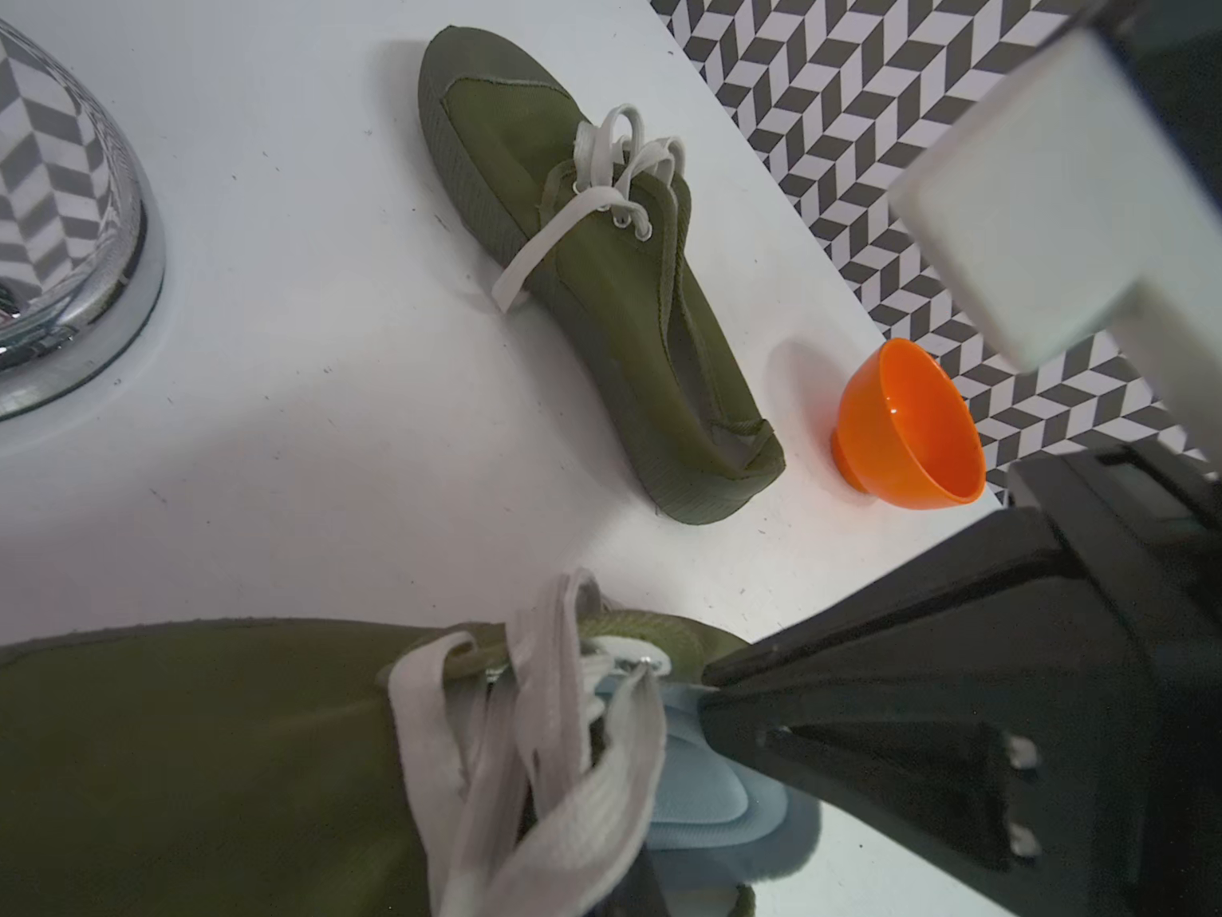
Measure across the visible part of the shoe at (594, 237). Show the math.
Real size ≈ 27.5 cm
Edge pixels: (507, 41), (720, 519)
Size in the image = sqrt((720 - 507)^2 + (519 - 41)^2) = 523 px
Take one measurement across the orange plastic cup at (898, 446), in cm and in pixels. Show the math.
Real size ≈ 9.3 cm
Edge pixels: (852, 485), (960, 396)
Size in the image = sqrt((960 - 852)^2 + (485 - 396)^2) = 140 px
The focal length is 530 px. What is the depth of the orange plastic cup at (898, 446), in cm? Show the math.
Depth = focal length * real size / size in the image = 530 * 9.3 / 140 = 35.2 cm
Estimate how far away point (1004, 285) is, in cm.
7.7
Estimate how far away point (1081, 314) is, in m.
0.07
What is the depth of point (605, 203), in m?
0.25
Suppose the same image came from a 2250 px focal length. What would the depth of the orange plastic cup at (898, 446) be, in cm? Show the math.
Depth = focal length * real size / size in the image = 2250 * 9.3 / 140 = 149.5 cm
